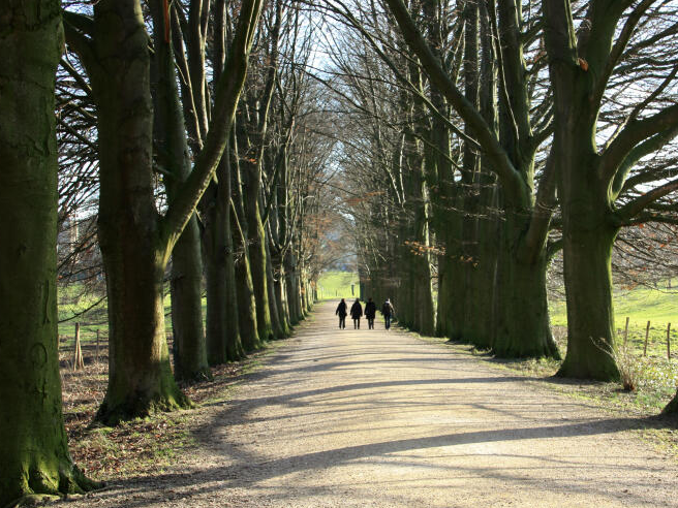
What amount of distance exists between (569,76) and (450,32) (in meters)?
9.49

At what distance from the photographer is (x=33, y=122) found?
503 centimetres

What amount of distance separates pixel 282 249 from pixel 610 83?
18.1 metres

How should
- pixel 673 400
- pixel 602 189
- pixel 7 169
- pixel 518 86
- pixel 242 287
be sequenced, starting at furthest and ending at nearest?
pixel 242 287
pixel 518 86
pixel 602 189
pixel 673 400
pixel 7 169

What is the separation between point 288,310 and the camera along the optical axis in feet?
135

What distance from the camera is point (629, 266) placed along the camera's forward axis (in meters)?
18.2

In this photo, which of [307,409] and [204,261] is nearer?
[307,409]

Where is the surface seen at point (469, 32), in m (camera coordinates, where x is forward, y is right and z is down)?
(19.53, 3.56, -6.02)

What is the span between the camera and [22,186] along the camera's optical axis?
4.90 metres

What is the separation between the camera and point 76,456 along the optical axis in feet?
22.3

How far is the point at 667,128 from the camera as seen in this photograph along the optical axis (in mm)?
10078

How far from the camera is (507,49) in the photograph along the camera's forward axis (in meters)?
14.7

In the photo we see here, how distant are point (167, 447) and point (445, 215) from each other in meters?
18.5

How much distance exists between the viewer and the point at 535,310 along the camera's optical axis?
14978 mm

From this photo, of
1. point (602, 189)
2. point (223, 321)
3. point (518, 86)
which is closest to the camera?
point (602, 189)

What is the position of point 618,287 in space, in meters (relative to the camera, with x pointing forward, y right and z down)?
(20.45, 8.09, 0.97)

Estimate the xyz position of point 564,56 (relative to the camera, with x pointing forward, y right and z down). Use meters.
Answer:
(11.33, 3.59, -3.14)

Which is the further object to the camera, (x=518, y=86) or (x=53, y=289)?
(x=518, y=86)

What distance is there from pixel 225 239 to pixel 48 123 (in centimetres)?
1216

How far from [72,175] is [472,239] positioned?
41.9ft

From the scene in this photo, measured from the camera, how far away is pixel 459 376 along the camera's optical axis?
11.8 m

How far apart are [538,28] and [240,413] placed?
10.9m
